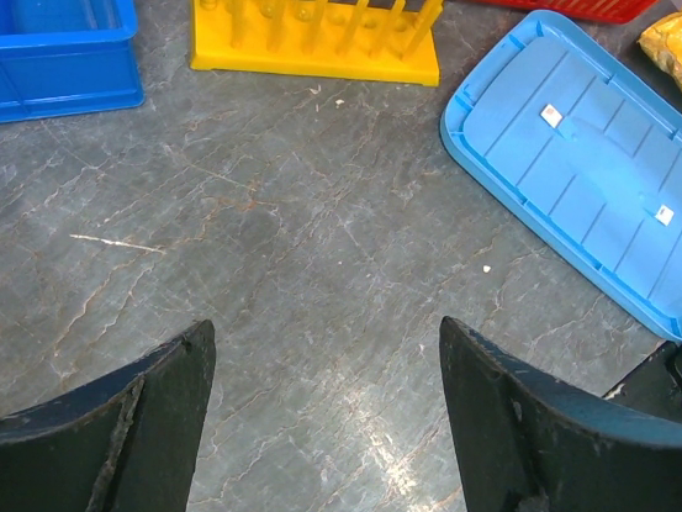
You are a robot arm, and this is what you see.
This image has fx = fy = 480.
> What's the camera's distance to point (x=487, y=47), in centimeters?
52.1 cm
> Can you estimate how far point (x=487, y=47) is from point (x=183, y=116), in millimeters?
328 mm
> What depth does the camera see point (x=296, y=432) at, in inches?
13.9 in
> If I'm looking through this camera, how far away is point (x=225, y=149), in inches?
16.0 in
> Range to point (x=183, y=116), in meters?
0.407 m
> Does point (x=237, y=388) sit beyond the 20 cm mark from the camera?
Yes
